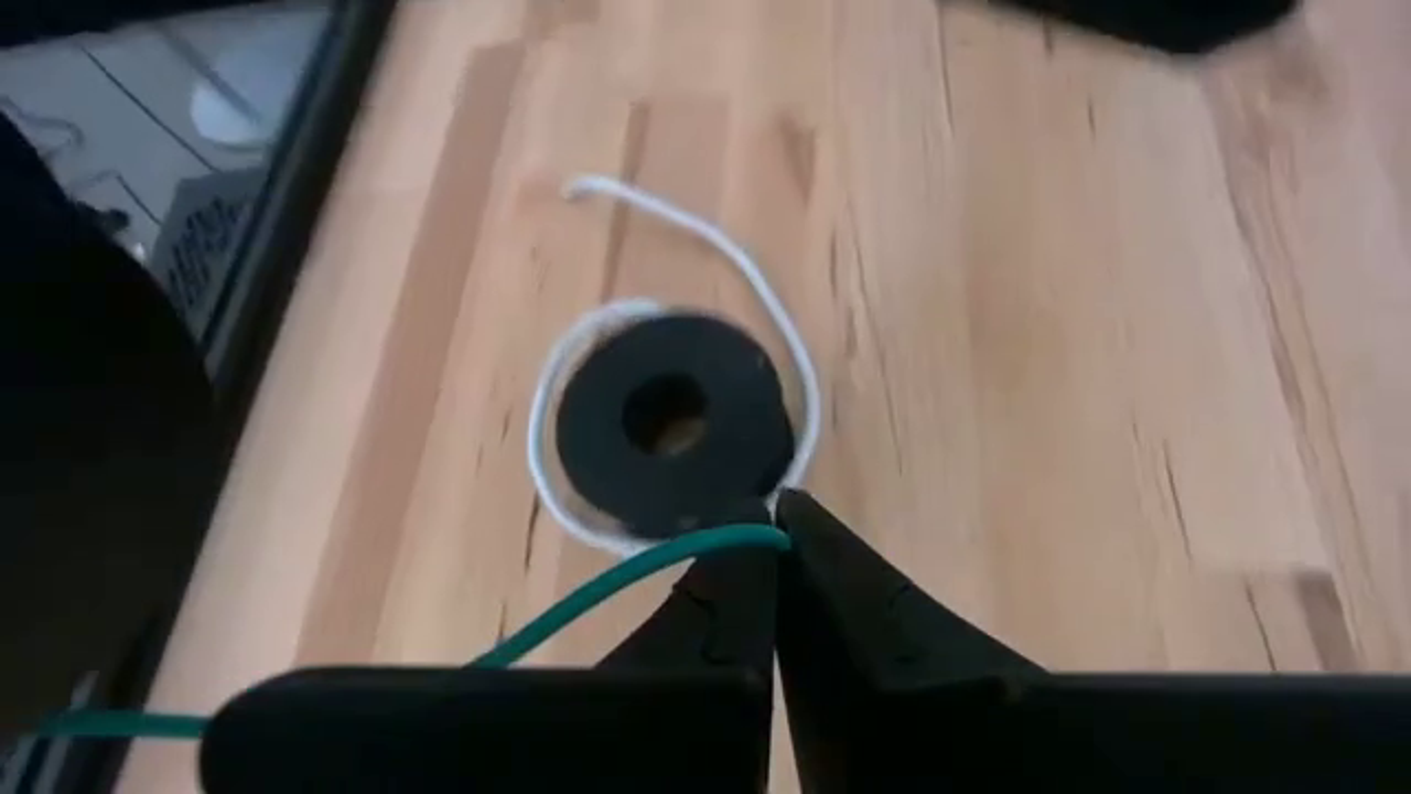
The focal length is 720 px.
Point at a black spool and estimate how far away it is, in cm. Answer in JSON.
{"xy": [673, 433], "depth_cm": 21.5}
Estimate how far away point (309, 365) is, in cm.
28.2
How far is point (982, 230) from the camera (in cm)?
24.9
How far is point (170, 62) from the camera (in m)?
1.708
